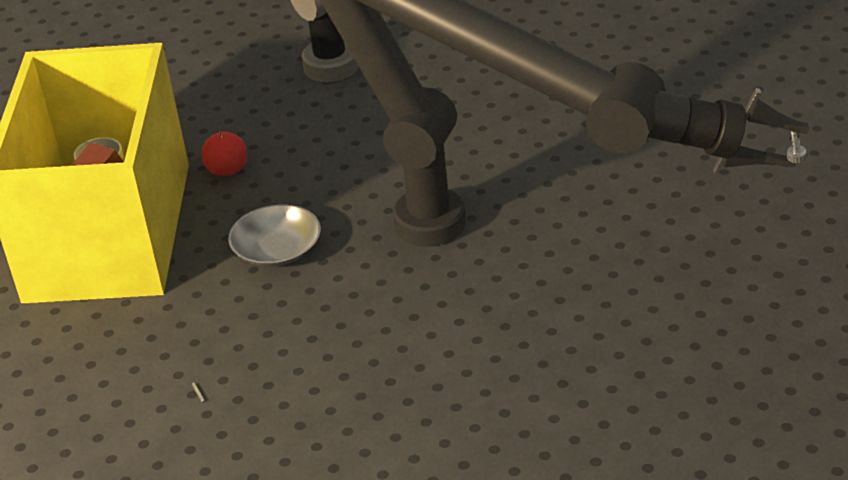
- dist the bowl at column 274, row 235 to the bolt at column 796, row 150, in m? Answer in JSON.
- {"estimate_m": 0.75}
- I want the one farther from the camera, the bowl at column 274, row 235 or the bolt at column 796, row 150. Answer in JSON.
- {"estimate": "bowl"}
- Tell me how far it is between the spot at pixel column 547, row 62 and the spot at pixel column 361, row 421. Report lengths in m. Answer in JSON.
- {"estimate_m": 0.50}
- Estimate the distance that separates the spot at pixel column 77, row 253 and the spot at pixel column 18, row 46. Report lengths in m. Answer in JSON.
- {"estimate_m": 0.72}
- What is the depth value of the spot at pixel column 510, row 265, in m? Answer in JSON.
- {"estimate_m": 2.23}
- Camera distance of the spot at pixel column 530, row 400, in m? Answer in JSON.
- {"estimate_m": 2.02}
